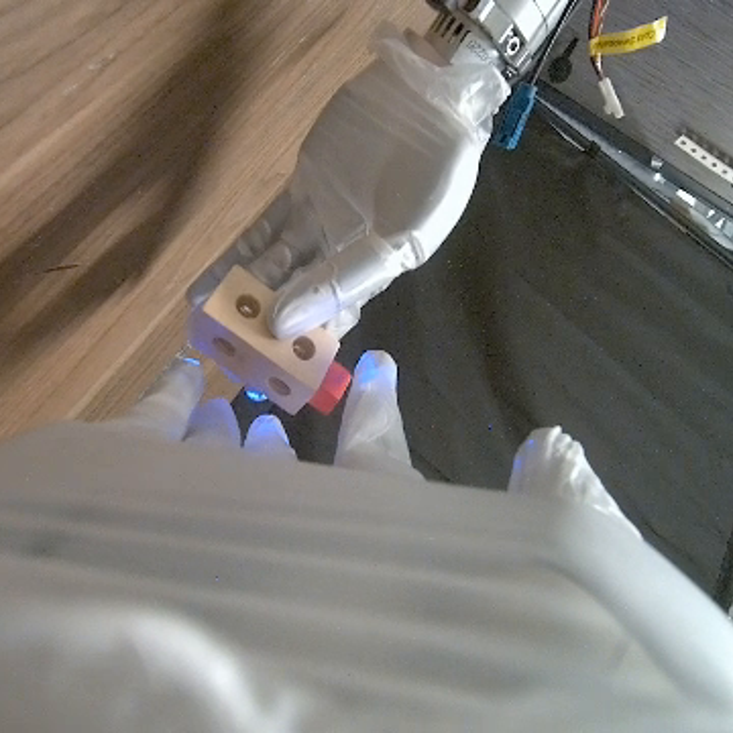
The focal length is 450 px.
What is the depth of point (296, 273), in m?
0.272
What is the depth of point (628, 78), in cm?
171.9
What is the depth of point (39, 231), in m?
0.222
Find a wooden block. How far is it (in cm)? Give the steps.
Position in the image: (279, 367)
Edge pixels: (208, 300), (321, 383)
Span in the image = √((321 − 208)² + (383 − 300)²) = 140 px
Real span ≈ 6.1 cm
Depth = focal length × real span ÷ span in the image = 450 × 6.1 ÷ 140 = 19.6 cm
